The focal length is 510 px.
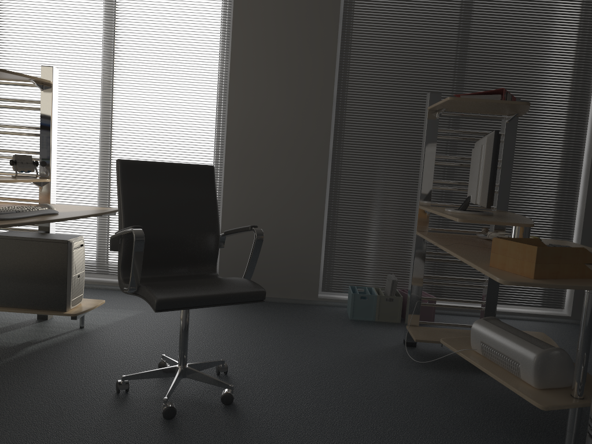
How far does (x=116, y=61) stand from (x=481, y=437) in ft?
11.7

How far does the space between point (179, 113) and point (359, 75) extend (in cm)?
146

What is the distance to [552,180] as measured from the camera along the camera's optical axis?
4.01 m

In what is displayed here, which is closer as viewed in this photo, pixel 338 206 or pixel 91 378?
pixel 91 378

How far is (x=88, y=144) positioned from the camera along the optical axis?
4.15 meters

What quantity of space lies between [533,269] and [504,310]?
2487mm

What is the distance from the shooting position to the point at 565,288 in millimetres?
1754

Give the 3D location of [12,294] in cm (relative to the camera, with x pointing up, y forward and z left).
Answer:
(-42, 298, 165)

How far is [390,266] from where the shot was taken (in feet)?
13.4

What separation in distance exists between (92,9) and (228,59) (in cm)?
115

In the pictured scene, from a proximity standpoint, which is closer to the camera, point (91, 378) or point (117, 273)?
point (91, 378)

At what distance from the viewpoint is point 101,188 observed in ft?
13.4

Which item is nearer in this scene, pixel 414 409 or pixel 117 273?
pixel 414 409

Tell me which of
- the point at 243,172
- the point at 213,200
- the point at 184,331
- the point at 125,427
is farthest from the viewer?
the point at 243,172

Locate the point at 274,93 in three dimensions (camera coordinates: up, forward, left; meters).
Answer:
(0.98, 3.90, 0.17)

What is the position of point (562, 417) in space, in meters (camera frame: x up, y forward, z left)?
(-0.91, 2.38, -1.24)

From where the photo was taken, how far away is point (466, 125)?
397cm

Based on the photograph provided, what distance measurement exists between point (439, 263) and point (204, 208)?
226cm

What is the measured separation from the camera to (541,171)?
4.00 metres

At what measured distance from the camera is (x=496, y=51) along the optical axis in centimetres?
392

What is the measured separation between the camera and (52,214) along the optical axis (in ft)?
8.75

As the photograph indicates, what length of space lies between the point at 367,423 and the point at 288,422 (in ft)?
1.12

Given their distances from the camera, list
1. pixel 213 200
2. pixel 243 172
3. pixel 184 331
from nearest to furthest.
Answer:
pixel 184 331, pixel 213 200, pixel 243 172
